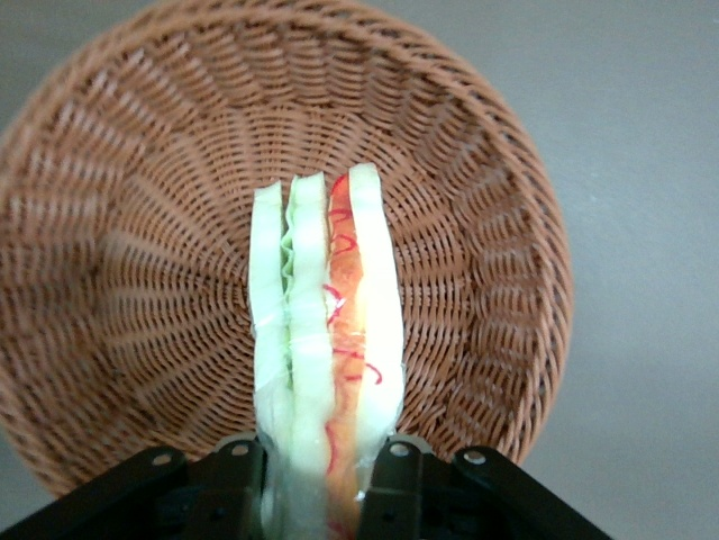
Checking: how far is the sandwich located at <324, 371> from my camera right now? 0.120 m
Can you estimate how far the basket floor located at <146, 281> is from the sandwich located at <324, 371>? 0.172 m
How far are pixel <644, 77> and pixel <595, 213> from each other? 0.083 m
Which sits in front relative to the camera, pixel <193, 214> or pixel <267, 506>? pixel <267, 506>
Tell me if pixel <644, 77> is beyond 0.1 m from the camera. yes
Tell me which of pixel <595, 213> and pixel <32, 106> is more distant from the lens. pixel <595, 213>
Pixel <278, 439> or pixel <191, 137>, which one's closer? pixel <278, 439>
So is the basket floor located at <146, 281> further from the camera than 0.5 m, would you say? no
